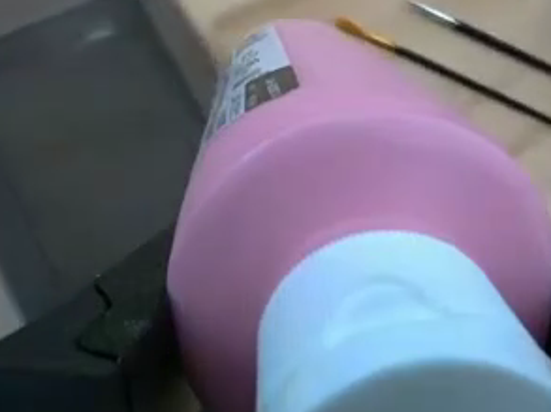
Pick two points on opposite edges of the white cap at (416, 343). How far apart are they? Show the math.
True size ≈ 2.6 cm
Edges: (258, 343), (535, 343)
Size in pixels = 535 - 258 = 277 px
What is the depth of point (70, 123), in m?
0.357
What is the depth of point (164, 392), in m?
0.071
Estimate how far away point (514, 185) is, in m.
0.074
